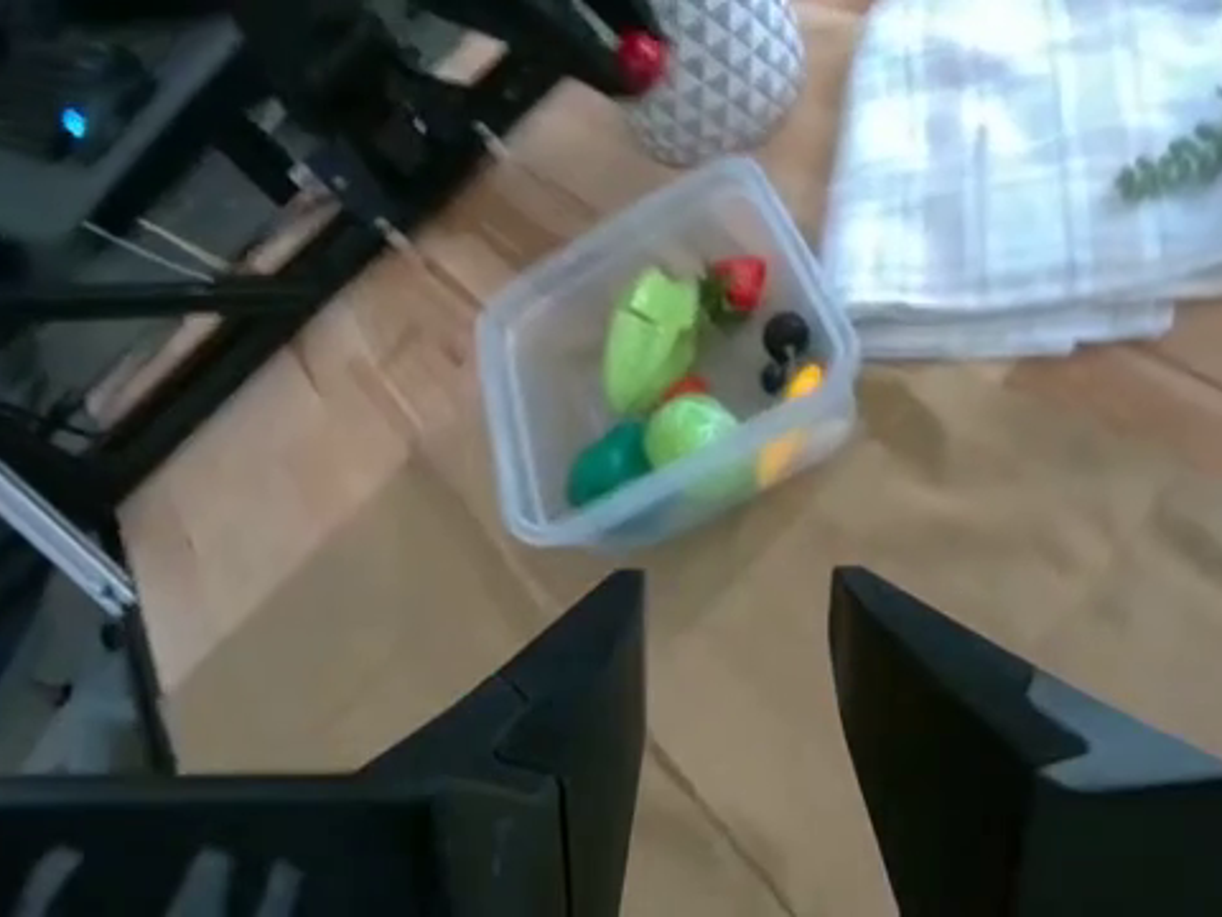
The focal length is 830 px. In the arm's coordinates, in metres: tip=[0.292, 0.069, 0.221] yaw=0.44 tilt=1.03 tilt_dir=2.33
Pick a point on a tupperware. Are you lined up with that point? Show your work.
Tupperware: pixel (528, 472)
Going straight down, the gripper lands at: (1018, 850)
Gap right in the image ≈ -0.173 m
Gap up in the image ≈ 0.167 m
Image right, in the arm's axes = (cos(yaw), sin(yaw)) = (cos(0.44), sin(0.44)) = (0.905, 0.426)
Image up, in the arm's axes = (-sin(yaw), cos(yaw)) = (-0.426, 0.905)
Move = gap right * image right + gap up * image up = -0.173 * (0.905, 0.426) + 0.167 * (-0.426, 0.905) = (-0.228, 0.077) m
New position = tip + move = (0.292, 0.069) + (-0.228, 0.077) = (0.064, 0.146) m
Length of the move = sqrt((-0.228)^2 + 0.077^2) = 0.241 m
Lined up (within 0.02 m)? 0.241 >= 0.02, so no
